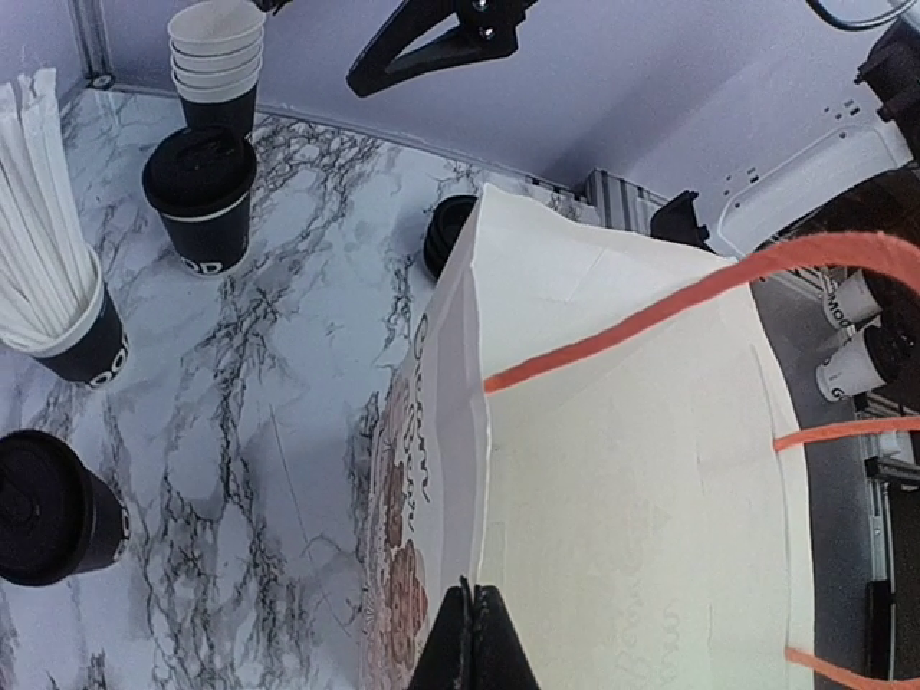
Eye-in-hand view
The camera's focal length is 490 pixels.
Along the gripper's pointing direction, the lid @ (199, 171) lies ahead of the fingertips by 25.1 cm.
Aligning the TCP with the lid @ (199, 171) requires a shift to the left.
